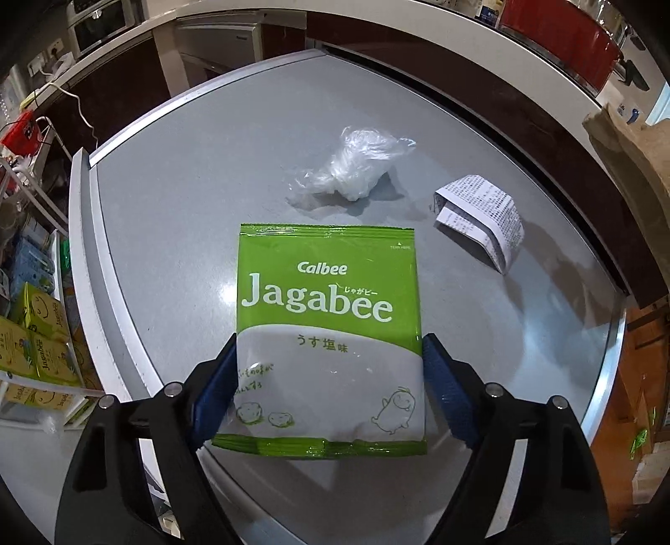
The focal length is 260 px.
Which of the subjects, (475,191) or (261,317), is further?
(475,191)

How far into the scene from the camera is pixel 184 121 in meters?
0.20

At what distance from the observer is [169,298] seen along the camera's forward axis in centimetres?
12.8

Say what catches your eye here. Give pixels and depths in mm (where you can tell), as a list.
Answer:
- grey table (176, 201): 156 mm
- crumpled clear plastic bag (352, 168)
- folded printed paper (481, 222): 134 mm

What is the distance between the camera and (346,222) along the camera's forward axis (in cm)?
15.4

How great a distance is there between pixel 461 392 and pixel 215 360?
0.09 m

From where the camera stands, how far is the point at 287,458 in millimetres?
100

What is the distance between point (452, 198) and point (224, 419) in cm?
17.0

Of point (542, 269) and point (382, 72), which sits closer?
point (542, 269)

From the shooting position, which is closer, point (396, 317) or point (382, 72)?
point (396, 317)

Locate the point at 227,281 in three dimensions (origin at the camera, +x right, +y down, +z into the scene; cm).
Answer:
(-5.8, 0.4, 13.5)

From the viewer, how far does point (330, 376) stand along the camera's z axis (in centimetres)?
9.3

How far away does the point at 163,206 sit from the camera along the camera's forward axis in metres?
0.15

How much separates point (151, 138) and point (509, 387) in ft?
1.20

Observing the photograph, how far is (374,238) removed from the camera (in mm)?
127

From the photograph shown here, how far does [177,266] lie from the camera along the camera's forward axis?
0.14 metres

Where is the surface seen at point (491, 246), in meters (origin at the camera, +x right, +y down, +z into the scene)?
(0.099, -0.017, 0.138)

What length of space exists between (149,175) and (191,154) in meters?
0.04
